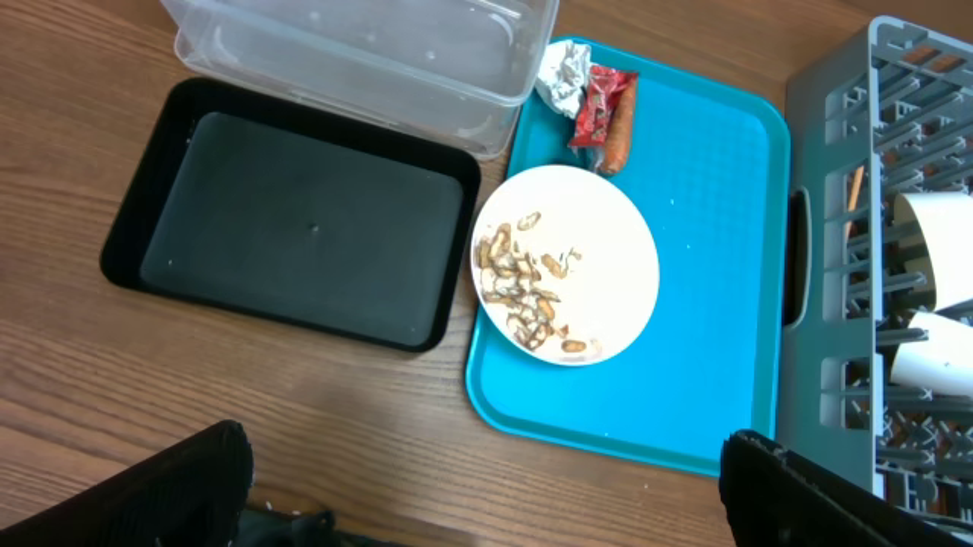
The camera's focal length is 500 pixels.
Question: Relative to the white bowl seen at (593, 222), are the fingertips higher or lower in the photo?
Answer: In the photo, the fingertips appear lower than the white bowl seen at (593, 222).

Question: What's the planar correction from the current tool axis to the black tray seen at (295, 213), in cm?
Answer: The sideways and vertical offset from the gripper's axis to the black tray seen at (295, 213) is 17.2 centimeters to the left and 7.2 centimeters down.

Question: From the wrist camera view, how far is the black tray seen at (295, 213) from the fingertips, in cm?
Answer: Roughly 39.6 centimeters.

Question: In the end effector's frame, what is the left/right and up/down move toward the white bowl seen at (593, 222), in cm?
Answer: The in-plane displacement from the gripper axis to the white bowl seen at (593, 222) amounts to 10.1 centimeters to the right and 9.2 centimeters down.

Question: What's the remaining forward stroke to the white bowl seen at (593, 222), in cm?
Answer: The white bowl seen at (593, 222) is 38.0 centimeters ahead.

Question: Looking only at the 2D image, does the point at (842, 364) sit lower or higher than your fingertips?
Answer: In the 2D image, the point at (842, 364) appears higher than the fingertips.

